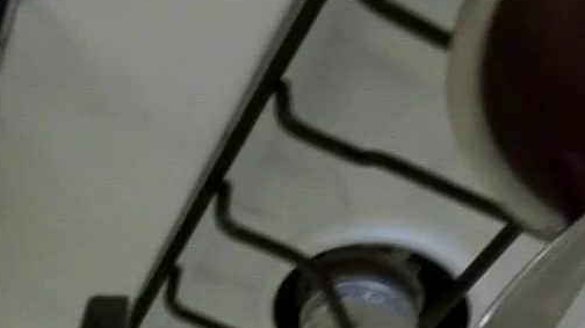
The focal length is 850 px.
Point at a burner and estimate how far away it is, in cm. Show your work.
Pixel: (385, 283)
Edges: (275, 314), (468, 314)
Apparent span = 468 - 275 = 193 px
Actual span: about 9.6 cm
Distance from the camera = focal length * actual span / apparent span = 850 * 9.6 / 193 = 42.3 cm
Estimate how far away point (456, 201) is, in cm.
37.8
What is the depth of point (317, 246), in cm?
41.5
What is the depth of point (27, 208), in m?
0.408
